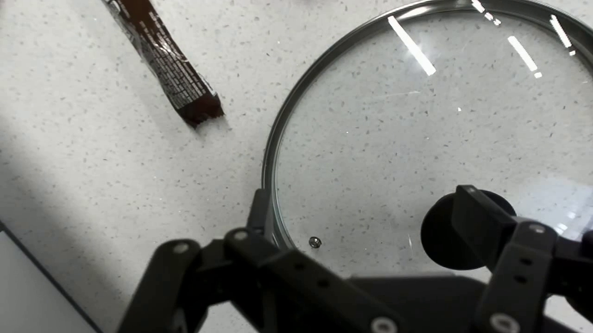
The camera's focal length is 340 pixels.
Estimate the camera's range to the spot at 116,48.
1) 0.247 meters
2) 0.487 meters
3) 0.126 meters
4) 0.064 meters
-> 1
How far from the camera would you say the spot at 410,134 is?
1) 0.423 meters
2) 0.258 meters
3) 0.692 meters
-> 2
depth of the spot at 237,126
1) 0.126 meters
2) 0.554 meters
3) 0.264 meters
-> 3
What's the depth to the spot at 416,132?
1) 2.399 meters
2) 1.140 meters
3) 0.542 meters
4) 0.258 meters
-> 4
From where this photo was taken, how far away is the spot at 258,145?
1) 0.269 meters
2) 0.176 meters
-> 1
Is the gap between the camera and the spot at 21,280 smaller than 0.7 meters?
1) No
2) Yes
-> 2
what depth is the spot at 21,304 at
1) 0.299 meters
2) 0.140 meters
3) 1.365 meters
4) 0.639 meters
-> 1
